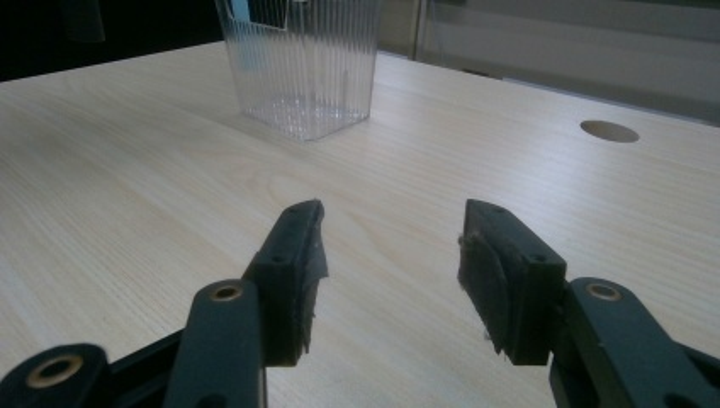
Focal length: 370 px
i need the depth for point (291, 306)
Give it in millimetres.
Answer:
73 millimetres
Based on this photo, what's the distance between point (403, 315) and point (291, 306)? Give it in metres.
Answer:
0.106 metres
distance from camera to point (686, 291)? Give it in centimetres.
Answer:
18.4 centimetres
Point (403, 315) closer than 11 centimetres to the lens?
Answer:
Nope
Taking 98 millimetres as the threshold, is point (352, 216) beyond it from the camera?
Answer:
Yep
